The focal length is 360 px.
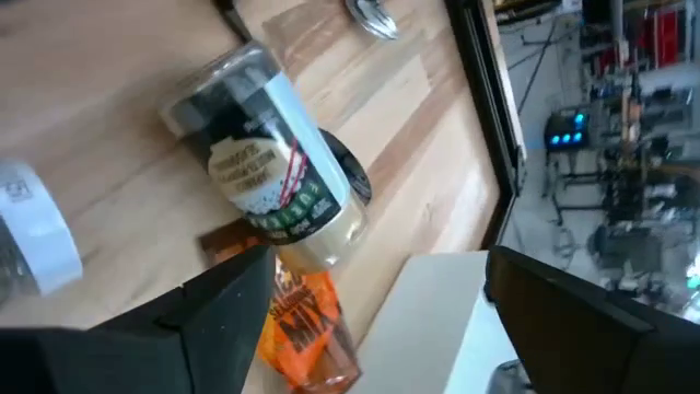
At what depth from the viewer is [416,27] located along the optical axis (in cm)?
37.9

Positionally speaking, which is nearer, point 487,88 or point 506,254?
point 506,254

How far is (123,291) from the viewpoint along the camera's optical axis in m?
0.159

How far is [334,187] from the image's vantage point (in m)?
0.186

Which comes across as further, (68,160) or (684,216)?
(684,216)

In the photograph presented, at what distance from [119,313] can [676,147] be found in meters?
5.151

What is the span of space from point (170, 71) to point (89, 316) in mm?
120

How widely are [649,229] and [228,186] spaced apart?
199.61 inches

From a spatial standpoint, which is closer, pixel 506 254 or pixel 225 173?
pixel 506 254

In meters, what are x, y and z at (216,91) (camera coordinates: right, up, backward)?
(-0.056, 0.045, -0.148)

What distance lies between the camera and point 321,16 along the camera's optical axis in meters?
0.267

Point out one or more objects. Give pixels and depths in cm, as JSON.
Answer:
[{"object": "orange packet", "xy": [305, 322], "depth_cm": 21.4}, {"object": "green label", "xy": [304, 218], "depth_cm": 18.1}]

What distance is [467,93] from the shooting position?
484mm

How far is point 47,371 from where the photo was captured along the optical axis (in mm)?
35

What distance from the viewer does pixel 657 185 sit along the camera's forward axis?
3.872 metres

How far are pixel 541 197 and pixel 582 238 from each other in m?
0.771

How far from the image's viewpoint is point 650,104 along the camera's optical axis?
12.874 ft

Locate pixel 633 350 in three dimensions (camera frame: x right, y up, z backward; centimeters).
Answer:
(4.6, -2.5, -5.7)
